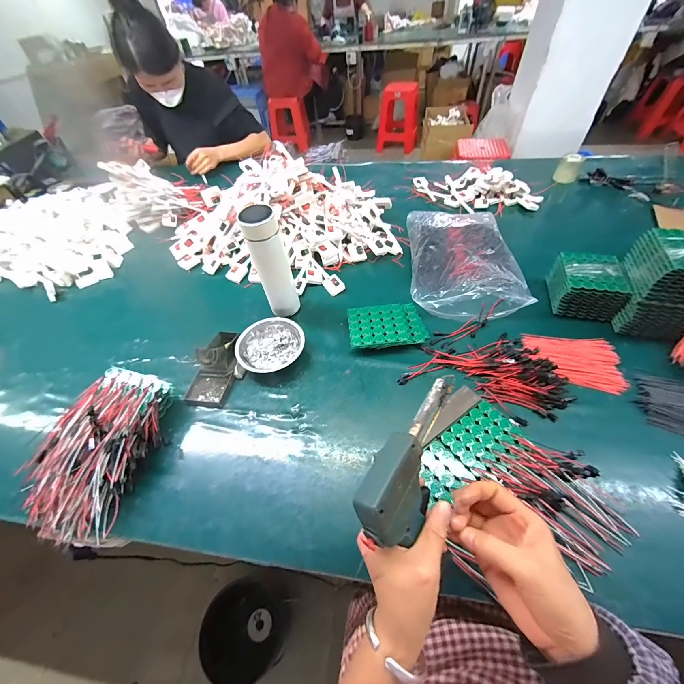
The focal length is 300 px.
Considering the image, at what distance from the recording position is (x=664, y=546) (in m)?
0.37

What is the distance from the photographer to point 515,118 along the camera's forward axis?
2029 millimetres

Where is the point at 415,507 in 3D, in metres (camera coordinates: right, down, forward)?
(0.068, 0.152, 0.274)

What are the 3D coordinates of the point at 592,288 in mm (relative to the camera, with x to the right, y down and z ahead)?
(461, -98, 550)

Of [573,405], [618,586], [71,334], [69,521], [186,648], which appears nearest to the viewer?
[618,586]

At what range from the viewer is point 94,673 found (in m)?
0.88

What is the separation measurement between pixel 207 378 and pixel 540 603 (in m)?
0.55

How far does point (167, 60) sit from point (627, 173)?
1592 mm

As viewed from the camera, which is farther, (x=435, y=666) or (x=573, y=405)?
(x=573, y=405)

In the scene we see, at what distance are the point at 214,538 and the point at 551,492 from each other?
46.0 centimetres

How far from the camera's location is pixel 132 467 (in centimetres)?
44.1

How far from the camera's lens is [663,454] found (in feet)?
1.43

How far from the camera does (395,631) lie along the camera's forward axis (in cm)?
25.7

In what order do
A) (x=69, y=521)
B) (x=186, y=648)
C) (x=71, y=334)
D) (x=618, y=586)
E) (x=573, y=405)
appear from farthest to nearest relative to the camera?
(x=186, y=648) → (x=71, y=334) → (x=573, y=405) → (x=69, y=521) → (x=618, y=586)

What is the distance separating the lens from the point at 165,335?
0.66 m

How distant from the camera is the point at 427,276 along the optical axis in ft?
2.12

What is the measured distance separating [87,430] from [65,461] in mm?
44

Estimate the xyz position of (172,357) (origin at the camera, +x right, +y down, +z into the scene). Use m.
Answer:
(-0.348, 0.032, 0.612)

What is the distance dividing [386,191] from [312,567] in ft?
3.17

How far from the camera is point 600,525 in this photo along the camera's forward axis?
0.38 meters

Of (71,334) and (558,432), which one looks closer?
(558,432)

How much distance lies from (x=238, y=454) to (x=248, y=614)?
723mm

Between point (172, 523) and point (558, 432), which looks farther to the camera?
point (558, 432)
